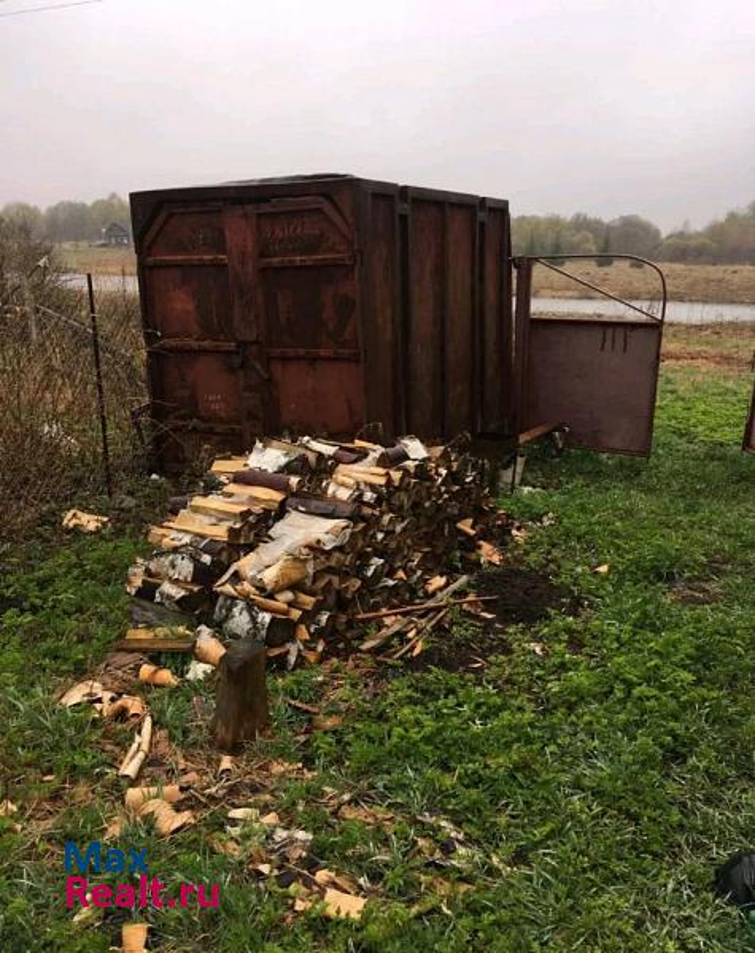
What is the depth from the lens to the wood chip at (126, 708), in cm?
394.1
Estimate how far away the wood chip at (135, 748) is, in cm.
358.8
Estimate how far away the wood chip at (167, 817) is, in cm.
318.9
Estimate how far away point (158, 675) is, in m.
4.219
